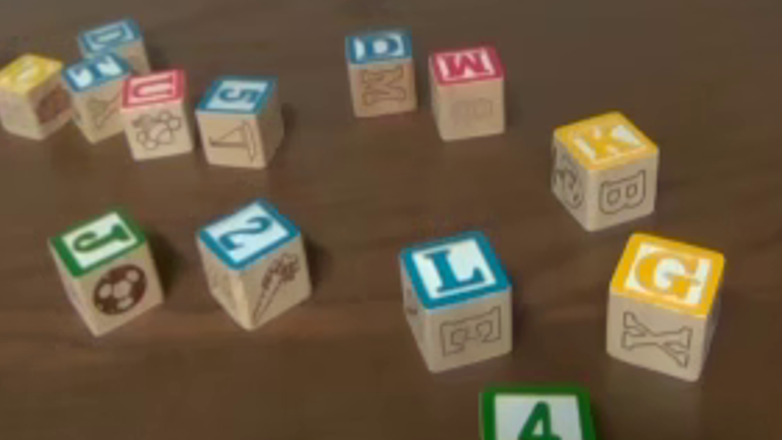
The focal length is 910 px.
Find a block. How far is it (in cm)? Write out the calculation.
Location: (672, 274)
Edges: (648, 364), (678, 243)
Apparent size = √((678 - 648)² + (364 - 243)²) = 125 px
Actual size ≈ 4.0 cm
Distance = focal length · actual size / apparent size = 910 · 4.0 / 125 = 29.1 cm
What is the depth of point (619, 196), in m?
0.35
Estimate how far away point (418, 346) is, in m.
0.32
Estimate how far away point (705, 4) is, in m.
0.49
